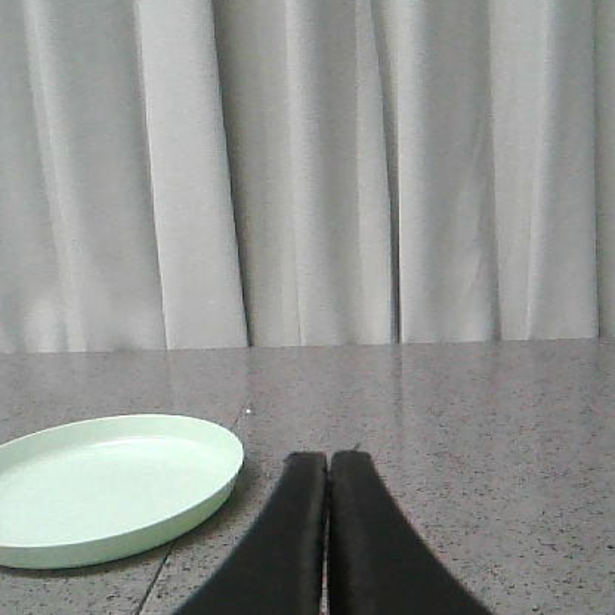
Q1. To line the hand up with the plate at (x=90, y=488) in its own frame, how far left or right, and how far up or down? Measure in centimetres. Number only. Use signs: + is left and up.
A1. [14.5, -19.0]

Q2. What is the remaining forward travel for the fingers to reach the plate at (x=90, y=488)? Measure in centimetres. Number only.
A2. 28.8

